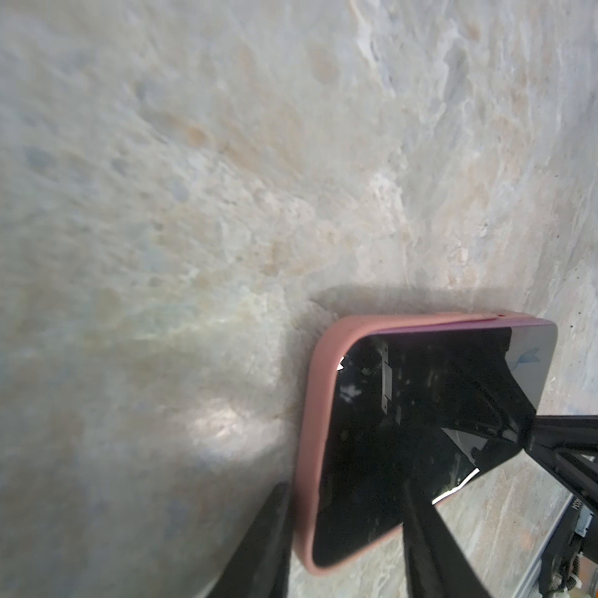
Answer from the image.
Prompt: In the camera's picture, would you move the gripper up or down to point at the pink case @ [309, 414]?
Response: up

